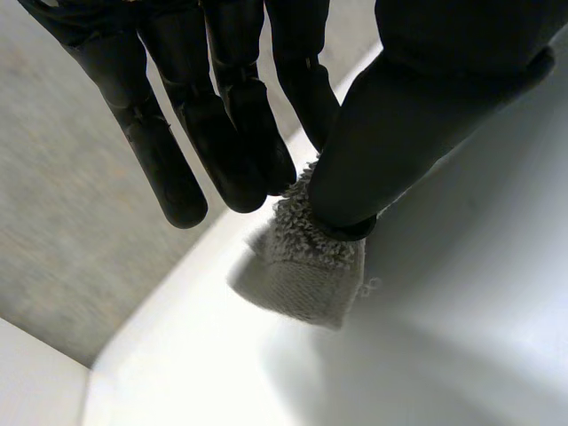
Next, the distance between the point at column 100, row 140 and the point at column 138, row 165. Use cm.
7.1 cm

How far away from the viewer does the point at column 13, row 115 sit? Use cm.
54.1 cm

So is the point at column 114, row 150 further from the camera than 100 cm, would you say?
No

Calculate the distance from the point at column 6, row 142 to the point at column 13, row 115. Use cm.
4.3 cm

